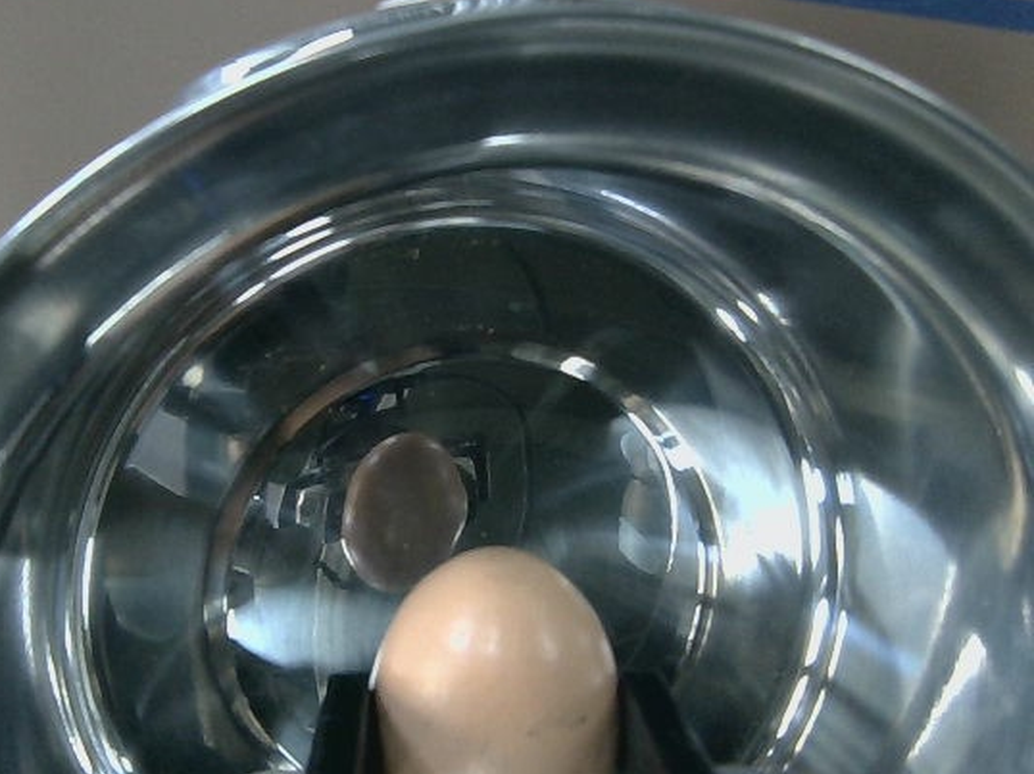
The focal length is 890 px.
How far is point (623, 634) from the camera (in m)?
0.241
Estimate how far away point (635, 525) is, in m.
0.238
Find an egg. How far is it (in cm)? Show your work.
Location: (492, 673)
Edges: (377, 706), (615, 706)
Span in pixels = 615 - 377 = 238 px
Physical span ≈ 3.8 cm
Depth = focal length × physical span / span in pixels = 890 × 3.8 / 238 = 14.2 cm
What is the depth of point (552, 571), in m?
0.150
